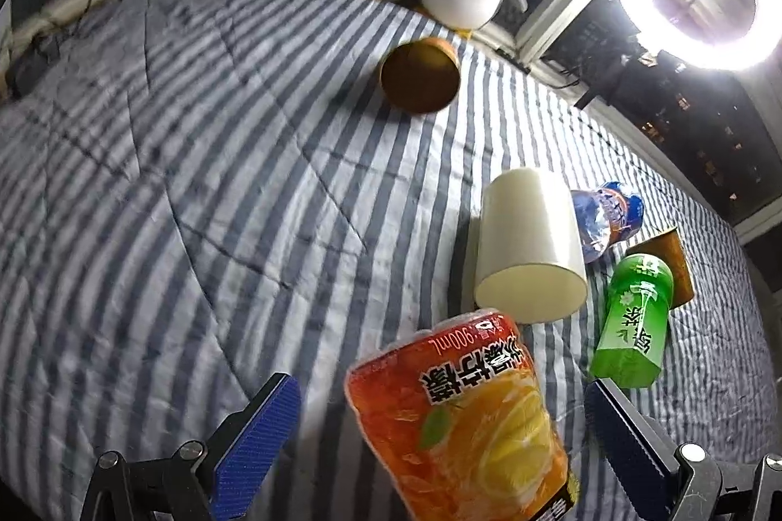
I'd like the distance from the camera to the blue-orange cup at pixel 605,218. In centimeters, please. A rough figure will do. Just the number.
27
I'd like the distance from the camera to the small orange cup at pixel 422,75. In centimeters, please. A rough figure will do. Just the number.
28
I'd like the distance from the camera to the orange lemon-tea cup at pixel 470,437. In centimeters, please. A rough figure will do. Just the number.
11
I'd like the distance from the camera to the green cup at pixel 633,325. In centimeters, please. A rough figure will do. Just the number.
25
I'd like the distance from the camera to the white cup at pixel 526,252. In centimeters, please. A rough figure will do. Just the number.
20
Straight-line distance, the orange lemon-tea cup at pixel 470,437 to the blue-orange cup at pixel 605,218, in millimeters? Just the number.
229
